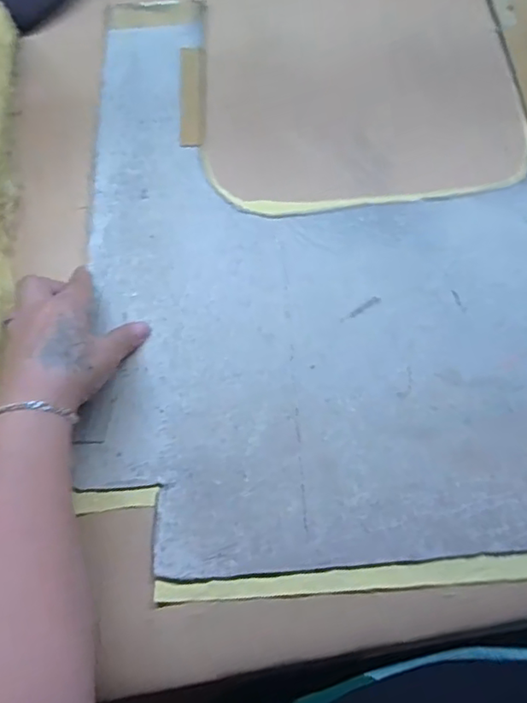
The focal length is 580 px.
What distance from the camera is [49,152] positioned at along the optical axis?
49.0 centimetres

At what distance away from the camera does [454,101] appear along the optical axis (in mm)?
489

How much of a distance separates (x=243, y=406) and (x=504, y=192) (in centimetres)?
27.1

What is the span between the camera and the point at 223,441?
15.26 inches

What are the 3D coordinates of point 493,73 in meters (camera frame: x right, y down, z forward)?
(0.206, -0.249, 0.499)

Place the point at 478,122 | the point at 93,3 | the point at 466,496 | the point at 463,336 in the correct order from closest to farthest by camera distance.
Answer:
the point at 466,496 → the point at 463,336 → the point at 478,122 → the point at 93,3

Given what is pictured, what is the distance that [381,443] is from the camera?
0.38 metres

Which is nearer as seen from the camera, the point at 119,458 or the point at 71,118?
the point at 119,458

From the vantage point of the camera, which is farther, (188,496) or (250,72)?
(250,72)

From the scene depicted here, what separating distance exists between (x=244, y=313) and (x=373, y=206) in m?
0.14

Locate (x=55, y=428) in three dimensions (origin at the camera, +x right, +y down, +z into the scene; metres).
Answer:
(-0.113, 0.042, 0.325)

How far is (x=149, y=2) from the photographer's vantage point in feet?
1.81

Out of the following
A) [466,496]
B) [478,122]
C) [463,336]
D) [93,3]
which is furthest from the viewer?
[93,3]

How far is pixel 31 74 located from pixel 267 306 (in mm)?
315

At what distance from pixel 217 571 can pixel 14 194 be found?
323mm

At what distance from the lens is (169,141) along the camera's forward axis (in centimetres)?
48.1

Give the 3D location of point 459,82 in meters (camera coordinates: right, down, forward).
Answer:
(0.175, -0.238, 0.496)

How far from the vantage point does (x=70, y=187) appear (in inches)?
18.86

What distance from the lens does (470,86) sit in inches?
19.37

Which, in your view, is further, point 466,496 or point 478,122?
point 478,122

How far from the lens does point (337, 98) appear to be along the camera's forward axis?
0.50 meters

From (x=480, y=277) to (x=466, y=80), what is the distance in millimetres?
198

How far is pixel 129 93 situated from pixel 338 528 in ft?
1.31
